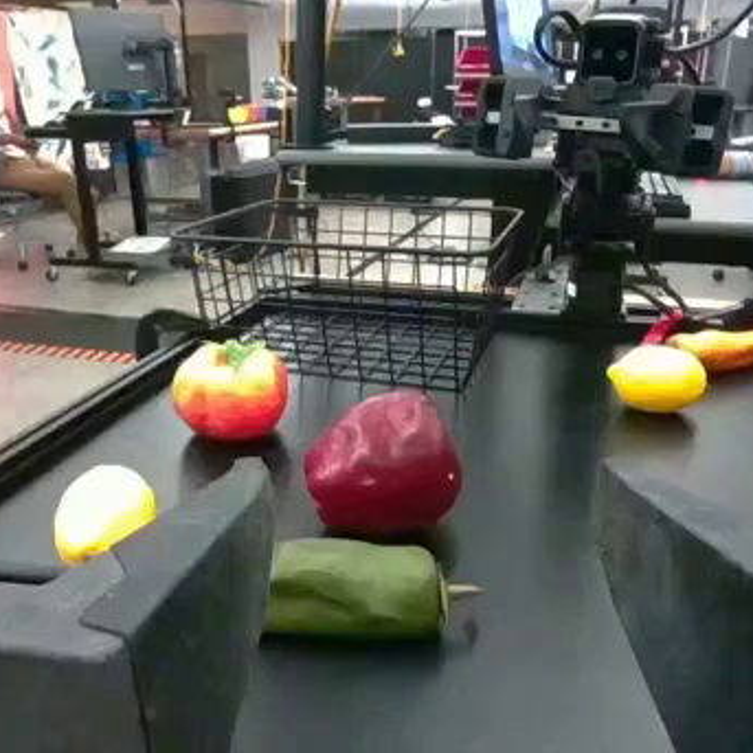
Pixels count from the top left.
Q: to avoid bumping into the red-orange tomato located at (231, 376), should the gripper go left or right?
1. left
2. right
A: 2.
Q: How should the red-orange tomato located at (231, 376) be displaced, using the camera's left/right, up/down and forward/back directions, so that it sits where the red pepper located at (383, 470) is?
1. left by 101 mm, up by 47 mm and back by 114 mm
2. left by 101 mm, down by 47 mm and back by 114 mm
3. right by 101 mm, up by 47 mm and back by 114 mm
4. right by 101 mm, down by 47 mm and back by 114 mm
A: 4.
